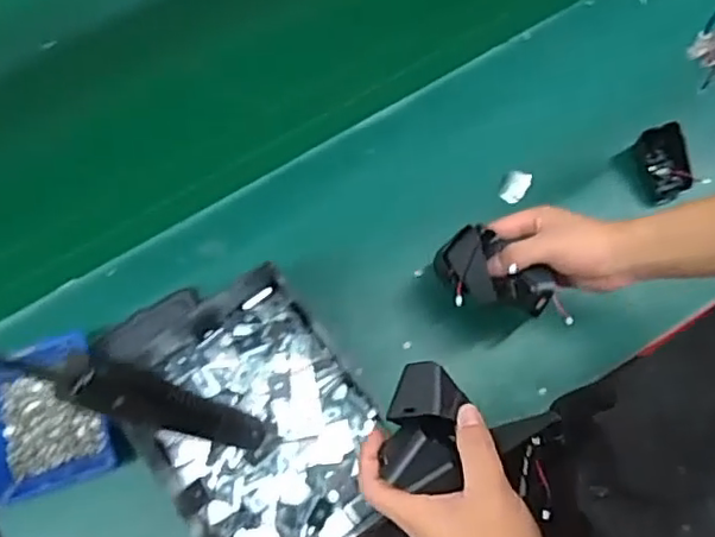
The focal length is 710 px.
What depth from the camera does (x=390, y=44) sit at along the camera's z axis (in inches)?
31.50

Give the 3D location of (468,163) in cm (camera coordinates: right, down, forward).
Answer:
(12.2, -11.6, 78.5)

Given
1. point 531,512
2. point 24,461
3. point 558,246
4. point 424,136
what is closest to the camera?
point 531,512

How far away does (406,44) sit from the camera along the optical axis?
2.631 ft

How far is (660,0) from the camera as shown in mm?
799

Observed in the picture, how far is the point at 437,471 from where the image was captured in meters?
0.455

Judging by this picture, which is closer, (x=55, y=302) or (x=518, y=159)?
(x=55, y=302)

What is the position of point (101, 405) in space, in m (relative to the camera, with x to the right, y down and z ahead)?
(-0.169, 0.091, 0.471)

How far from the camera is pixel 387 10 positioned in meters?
0.802

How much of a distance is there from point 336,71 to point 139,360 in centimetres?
37.7

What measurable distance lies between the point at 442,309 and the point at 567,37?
1.116 feet

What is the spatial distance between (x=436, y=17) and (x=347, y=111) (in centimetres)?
14.8

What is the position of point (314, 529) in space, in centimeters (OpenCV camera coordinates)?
(-3.8, 22.8, 62.3)

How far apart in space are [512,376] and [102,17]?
1.932 ft

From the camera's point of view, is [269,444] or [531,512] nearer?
[531,512]

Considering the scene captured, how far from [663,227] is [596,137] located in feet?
0.893

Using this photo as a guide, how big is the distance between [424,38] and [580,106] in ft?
0.624

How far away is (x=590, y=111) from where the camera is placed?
797 mm

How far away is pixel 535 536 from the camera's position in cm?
42.8

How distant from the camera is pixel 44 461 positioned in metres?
0.642

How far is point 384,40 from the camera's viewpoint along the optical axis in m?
0.801

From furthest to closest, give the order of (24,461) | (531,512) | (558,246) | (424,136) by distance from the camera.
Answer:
(424,136) > (24,461) > (558,246) > (531,512)

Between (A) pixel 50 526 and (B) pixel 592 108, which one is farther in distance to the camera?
(B) pixel 592 108
